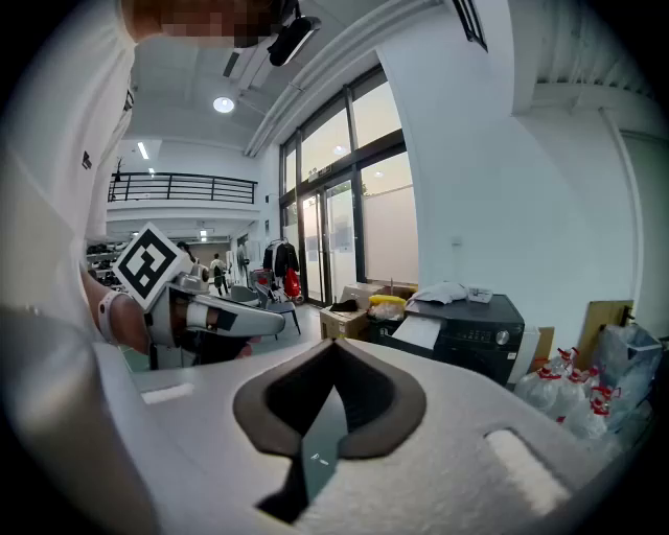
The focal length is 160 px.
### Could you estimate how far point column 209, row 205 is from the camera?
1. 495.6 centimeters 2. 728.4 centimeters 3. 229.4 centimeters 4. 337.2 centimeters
4

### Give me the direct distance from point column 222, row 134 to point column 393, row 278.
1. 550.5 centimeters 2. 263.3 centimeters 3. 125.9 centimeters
1

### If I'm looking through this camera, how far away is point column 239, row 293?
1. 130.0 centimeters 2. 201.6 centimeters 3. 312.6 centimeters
2

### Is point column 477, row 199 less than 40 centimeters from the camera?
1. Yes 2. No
2

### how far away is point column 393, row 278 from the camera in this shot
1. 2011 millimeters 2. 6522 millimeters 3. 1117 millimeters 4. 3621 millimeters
1

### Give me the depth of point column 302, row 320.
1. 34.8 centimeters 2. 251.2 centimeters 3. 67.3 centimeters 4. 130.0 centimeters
2

